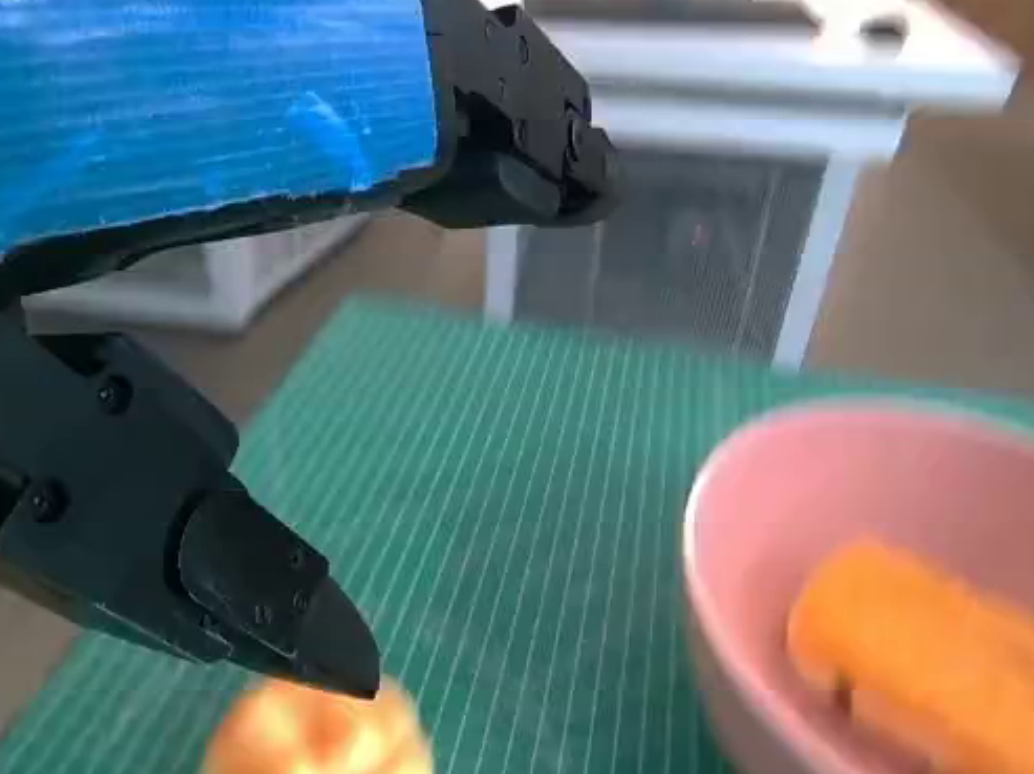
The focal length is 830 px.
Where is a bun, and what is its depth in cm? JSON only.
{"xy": [321, 764], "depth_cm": 25.2}
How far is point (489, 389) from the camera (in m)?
0.496
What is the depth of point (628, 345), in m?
0.538
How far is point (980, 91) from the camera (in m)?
0.784
